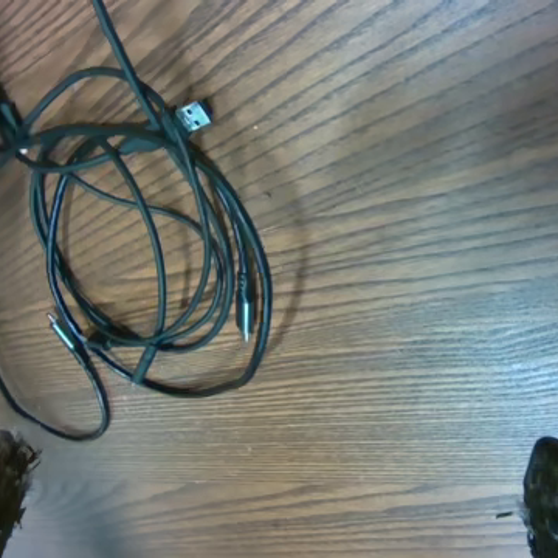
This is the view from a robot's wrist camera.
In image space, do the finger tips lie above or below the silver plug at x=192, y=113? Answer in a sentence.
In the 2D image, the finger tips are below the silver plug at x=192, y=113.
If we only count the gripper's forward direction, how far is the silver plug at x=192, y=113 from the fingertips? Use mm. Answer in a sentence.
Depth-wise, along the approach, the silver plug at x=192, y=113 lies in front of the fingers by 167 mm.
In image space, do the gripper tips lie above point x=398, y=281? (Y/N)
N.
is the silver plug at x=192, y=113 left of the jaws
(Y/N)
Y
